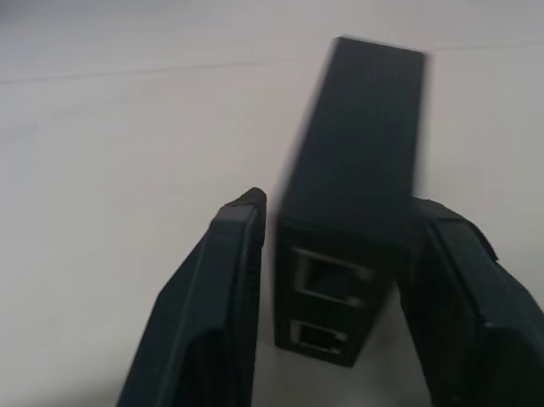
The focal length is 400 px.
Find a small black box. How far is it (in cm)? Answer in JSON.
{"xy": [345, 244], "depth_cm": 6.4}
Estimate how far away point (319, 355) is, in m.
0.088
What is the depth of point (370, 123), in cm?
7.9
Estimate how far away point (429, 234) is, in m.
0.078
